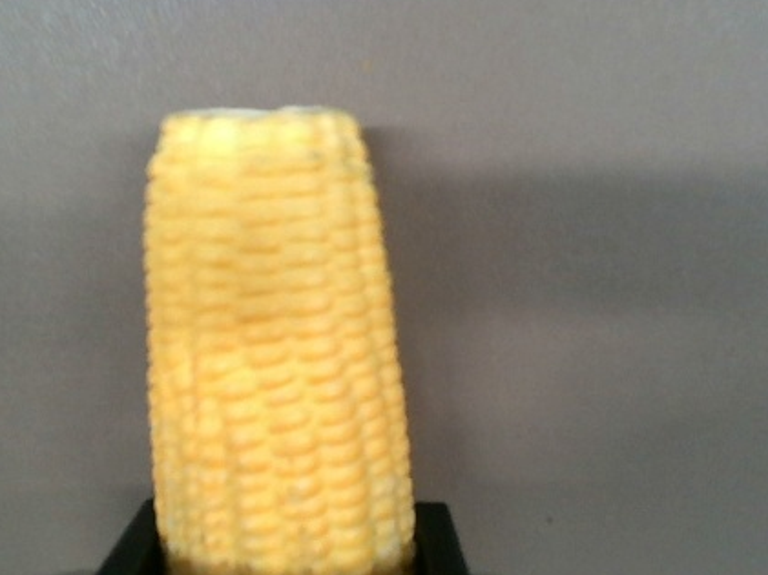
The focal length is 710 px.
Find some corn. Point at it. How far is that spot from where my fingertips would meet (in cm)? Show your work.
Where the fingertips would meet: at (301, 539), depth ≈ 16.4 cm
Corn: at (276, 393), depth ≈ 11.7 cm
Ahead = object depth - fingertip depth = 11.7 - 16.4 = -4.7 cm
Right of the fingertips ≈ -0.1 cm
Down from the fingertips ≈ -4.1 cm
Straight-line distance = √(ahead² + right² + down²) = √((-4.7)² + (-0.1)² + (-4.1)²) = 6.2 cm
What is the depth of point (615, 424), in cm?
16.0
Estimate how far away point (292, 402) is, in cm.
11.7
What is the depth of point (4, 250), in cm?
15.2
